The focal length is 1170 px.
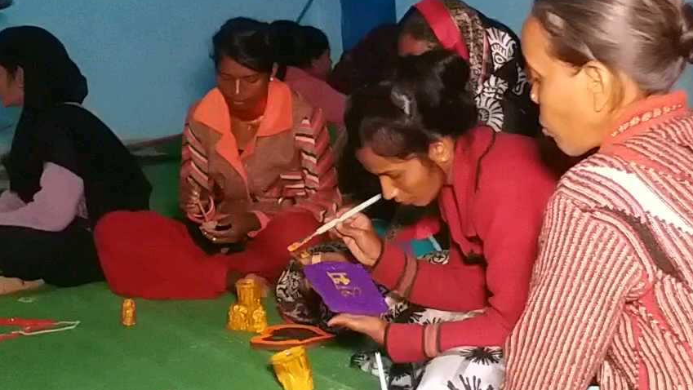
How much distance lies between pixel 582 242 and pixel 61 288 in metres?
3.03

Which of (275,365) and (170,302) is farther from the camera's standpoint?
(170,302)

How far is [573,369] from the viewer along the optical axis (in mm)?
1286

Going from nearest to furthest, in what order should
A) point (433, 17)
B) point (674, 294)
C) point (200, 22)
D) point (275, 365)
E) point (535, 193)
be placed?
point (674, 294)
point (535, 193)
point (275, 365)
point (433, 17)
point (200, 22)

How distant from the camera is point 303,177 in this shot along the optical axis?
3662 millimetres

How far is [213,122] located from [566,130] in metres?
2.41

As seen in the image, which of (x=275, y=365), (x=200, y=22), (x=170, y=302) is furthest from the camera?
(x=200, y=22)

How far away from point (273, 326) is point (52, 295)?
1063 millimetres

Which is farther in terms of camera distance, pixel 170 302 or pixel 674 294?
pixel 170 302

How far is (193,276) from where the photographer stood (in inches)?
146

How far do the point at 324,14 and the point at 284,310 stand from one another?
497 centimetres

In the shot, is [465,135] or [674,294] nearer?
[674,294]

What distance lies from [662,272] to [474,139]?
1.14 meters

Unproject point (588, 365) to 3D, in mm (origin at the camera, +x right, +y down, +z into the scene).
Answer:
(269, 191, 1281)

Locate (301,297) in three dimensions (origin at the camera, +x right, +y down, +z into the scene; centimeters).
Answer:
(-12, 27, 313)

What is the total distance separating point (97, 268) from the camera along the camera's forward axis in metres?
4.04

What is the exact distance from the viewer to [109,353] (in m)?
3.11

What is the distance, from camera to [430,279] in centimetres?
251

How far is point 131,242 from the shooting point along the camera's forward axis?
376cm

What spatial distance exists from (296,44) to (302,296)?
177 cm

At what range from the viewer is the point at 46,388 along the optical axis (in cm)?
282

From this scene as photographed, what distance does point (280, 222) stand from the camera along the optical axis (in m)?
3.56

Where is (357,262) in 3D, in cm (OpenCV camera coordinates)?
(3, 16, 274)
